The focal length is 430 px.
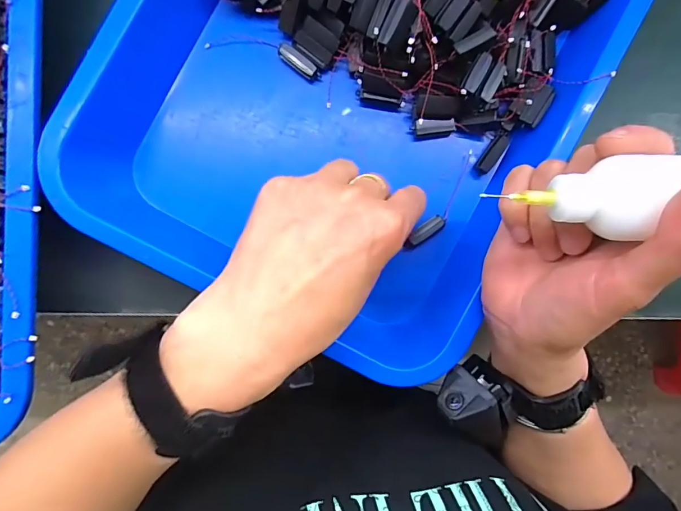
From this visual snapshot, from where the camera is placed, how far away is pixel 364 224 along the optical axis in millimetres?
203

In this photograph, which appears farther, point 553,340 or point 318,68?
point 318,68

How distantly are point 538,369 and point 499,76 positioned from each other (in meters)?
0.179

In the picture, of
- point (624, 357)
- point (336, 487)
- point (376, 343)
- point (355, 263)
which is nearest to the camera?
point (355, 263)

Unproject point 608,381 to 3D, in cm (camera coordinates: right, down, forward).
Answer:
(66.9, 31.3, 101.5)

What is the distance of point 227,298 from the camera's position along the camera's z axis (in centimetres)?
20.6

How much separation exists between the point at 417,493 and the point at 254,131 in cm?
24.8

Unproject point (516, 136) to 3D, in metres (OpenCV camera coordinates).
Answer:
(0.121, -0.082, 0.286)

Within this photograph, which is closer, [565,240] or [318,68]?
[565,240]

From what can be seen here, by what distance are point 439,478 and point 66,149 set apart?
0.932 feet

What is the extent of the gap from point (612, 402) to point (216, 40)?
118.7cm

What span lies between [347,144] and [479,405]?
188 millimetres

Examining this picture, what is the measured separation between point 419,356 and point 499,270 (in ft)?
0.244

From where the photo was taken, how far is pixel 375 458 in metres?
0.267

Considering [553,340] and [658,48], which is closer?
[553,340]

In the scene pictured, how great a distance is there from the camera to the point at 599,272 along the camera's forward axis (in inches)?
7.25

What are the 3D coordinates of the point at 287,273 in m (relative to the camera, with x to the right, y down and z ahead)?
(-0.023, 0.008, 0.202)

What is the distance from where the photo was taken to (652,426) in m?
1.021

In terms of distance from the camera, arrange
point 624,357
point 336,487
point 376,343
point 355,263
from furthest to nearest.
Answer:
point 624,357, point 376,343, point 336,487, point 355,263

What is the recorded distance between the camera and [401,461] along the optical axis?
26.5 cm

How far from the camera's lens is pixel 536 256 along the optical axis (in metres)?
0.228

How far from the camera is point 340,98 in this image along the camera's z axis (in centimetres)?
29.7

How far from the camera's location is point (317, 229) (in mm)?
203
